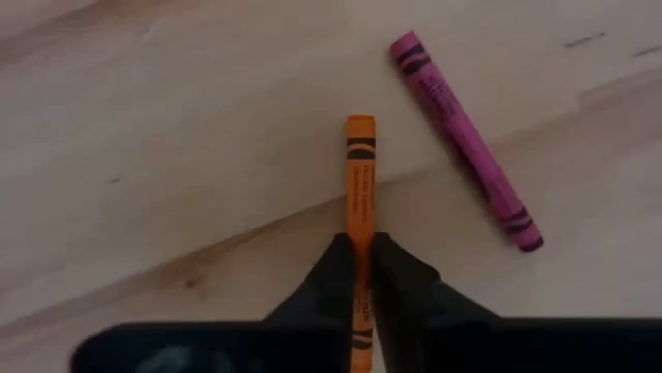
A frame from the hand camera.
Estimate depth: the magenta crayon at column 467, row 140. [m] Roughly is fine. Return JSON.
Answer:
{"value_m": 0.10}
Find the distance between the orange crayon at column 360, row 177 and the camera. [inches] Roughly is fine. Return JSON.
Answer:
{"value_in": 4}
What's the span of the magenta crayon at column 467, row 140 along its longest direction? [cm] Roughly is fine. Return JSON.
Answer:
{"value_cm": 8}
